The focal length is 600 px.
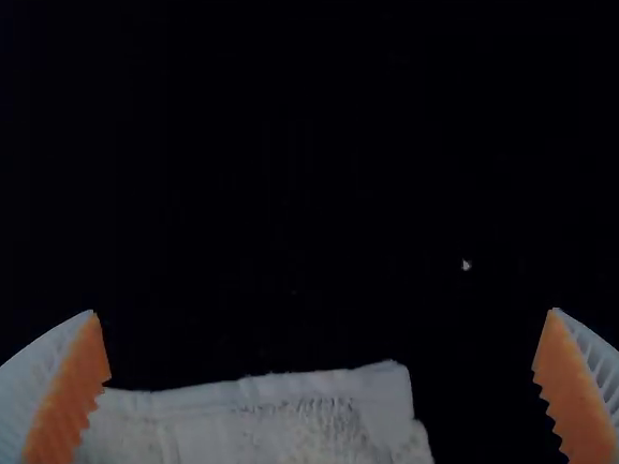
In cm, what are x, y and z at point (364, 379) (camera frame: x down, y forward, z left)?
(4.0, 15.5, -1.5)

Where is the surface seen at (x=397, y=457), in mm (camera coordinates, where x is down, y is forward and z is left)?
(58, 143, -23)

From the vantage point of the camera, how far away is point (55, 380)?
9.8cm

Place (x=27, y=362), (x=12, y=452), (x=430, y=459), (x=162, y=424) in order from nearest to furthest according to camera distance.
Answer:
(x=12, y=452)
(x=27, y=362)
(x=430, y=459)
(x=162, y=424)

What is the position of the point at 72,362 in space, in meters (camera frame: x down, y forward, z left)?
(0.026, 0.106, 0.047)

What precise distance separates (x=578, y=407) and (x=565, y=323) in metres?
0.02

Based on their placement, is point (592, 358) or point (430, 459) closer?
point (592, 358)

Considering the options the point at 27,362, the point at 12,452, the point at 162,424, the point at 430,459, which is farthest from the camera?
the point at 162,424

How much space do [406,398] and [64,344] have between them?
0.286 feet

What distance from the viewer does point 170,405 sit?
0.17 meters

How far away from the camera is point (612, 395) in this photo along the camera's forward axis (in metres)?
0.09

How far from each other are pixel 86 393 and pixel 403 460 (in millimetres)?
81

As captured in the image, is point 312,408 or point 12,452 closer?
point 12,452

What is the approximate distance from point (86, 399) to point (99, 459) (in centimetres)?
7.9

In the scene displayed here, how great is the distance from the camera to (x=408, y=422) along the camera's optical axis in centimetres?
14.5

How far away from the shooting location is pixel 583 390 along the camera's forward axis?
0.318 feet

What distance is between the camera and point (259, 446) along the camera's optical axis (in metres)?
0.16

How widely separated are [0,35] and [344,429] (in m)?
0.28

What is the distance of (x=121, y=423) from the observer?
0.18 m

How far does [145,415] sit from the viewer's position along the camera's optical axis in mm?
176

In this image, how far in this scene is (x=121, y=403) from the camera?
0.18 meters

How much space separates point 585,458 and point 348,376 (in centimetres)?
7.7

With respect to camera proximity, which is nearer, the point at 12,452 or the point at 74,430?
the point at 12,452
